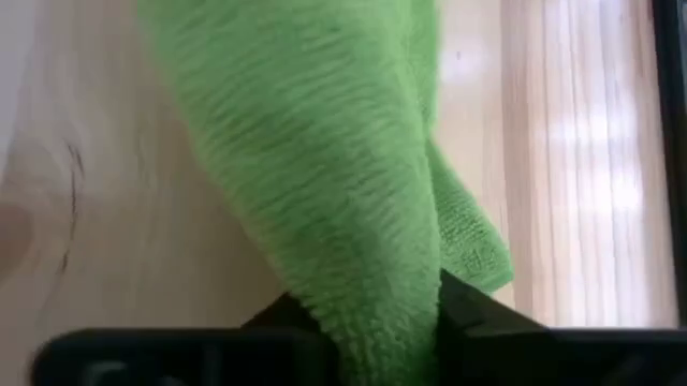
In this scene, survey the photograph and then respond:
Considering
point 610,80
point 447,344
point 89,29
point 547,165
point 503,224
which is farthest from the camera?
point 610,80

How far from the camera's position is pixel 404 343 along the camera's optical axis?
0.231 ft

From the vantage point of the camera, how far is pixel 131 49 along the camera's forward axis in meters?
0.102

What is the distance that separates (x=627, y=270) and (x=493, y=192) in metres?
0.183

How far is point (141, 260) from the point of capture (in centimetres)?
9.8

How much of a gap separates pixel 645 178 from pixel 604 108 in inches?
3.66

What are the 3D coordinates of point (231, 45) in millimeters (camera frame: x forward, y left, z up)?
(73, 23, 31)

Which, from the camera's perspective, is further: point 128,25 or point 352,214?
point 128,25

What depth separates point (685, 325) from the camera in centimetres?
33.0

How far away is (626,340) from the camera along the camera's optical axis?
35mm

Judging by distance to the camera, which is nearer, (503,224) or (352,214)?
(352,214)

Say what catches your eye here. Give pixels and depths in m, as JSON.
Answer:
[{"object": "towel", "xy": [375, 311], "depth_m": 0.070}]

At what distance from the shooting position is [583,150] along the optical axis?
25.5cm

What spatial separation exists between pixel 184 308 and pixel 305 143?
6.6 cm

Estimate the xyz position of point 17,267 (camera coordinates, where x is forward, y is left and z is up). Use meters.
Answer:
(0.084, 0.078, -0.018)

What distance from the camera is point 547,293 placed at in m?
0.211

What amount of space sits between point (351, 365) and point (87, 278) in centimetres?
7.3

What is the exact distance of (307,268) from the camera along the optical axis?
7.3cm
